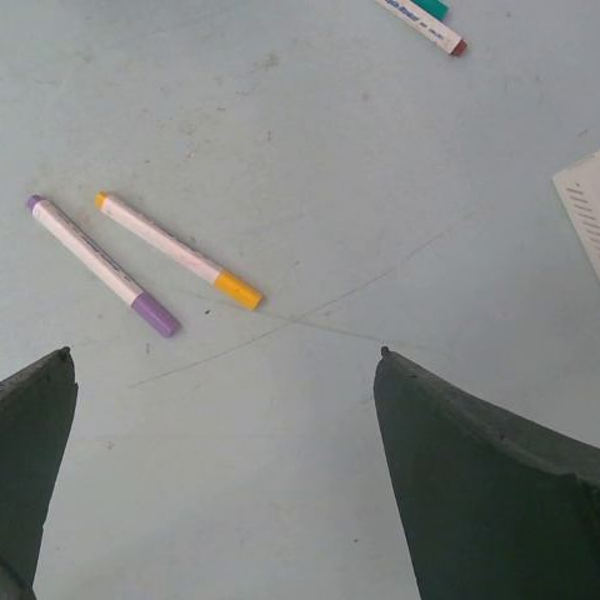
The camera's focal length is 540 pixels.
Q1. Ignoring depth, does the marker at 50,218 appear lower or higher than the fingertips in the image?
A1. The marker at 50,218 is higher in the image.

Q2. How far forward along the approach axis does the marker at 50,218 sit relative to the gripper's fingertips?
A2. The marker at 50,218 is 170 millimetres ahead.

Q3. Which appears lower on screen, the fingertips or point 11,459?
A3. In the image, point 11,459 appears lower than the fingertips.

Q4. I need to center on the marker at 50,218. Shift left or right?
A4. That's left.

